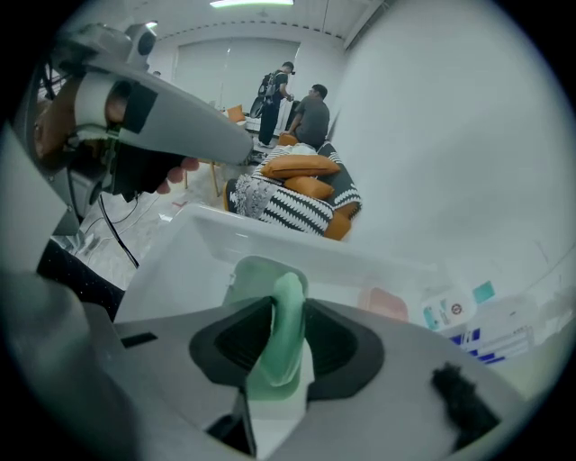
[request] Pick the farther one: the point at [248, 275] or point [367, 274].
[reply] Of the point at [248, 275] and point [367, 274], the camera is farther from point [367, 274].
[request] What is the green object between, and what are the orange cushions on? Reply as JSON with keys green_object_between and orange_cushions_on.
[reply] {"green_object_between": "black gripper fingers", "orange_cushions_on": "black-and-white patterned fabric pile"}
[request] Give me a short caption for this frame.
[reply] Gripper holding a green item over a white bin
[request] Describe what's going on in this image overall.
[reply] A wrist or gripper camera with a fisheye view looks down at a gripper holding a pale green object over a white bin. Behind the bin is a pile of orange cushions and black-and-white patterned fabric, next to a white wall. Two people are in the background, one standing with a backpack and one facing away from the camera.
